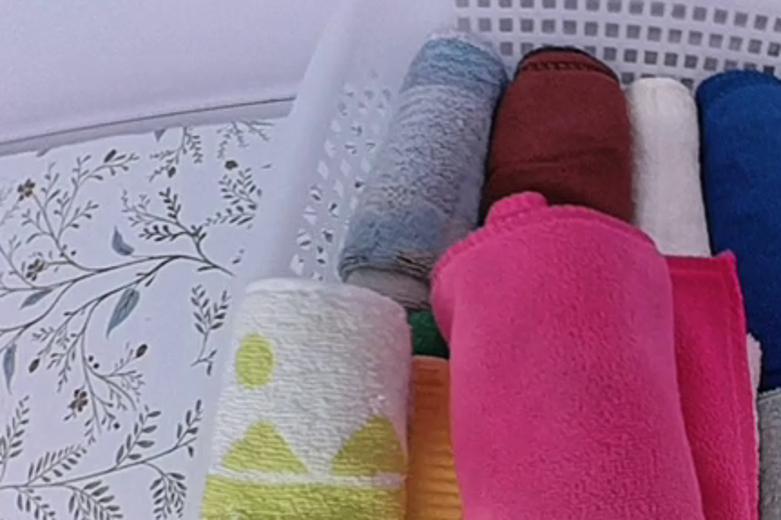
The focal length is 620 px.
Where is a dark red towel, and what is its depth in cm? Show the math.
Location: (559, 134)
Opposite edges: (492, 130), (631, 136)
Size in pixels = √((631 − 492)² + (136 − 130)²) = 139 px
Actual size ≈ 6.4 cm
Distance from the camera = focal length × actual size / size in pixels = 620 × 6.4 / 139 = 28.5 cm
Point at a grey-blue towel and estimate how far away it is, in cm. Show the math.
Location: (423, 167)
Opposite edges: (375, 151), (481, 190)
Size in pixels = √((481 − 375)² + (190 − 151)²) = 113 px
Actual size ≈ 4.8 cm
Distance from the camera = focal length × actual size / size in pixels = 620 × 4.8 / 113 = 26.3 cm
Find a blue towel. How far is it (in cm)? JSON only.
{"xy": [772, 212], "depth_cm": 24.3}
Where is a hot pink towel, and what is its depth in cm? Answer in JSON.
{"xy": [591, 439], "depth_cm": 14.7}
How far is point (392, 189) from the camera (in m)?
0.24
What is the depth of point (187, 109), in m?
0.38
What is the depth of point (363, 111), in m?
0.27
